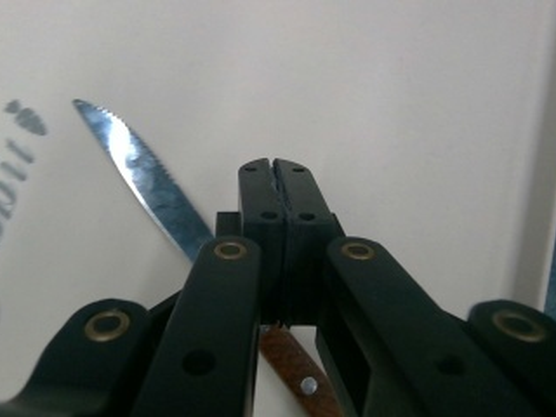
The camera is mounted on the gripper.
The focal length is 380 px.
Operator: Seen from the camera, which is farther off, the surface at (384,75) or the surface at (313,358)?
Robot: the surface at (384,75)
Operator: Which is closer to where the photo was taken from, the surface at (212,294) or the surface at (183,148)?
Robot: the surface at (212,294)
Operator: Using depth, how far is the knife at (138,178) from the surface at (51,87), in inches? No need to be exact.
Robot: 2 inches
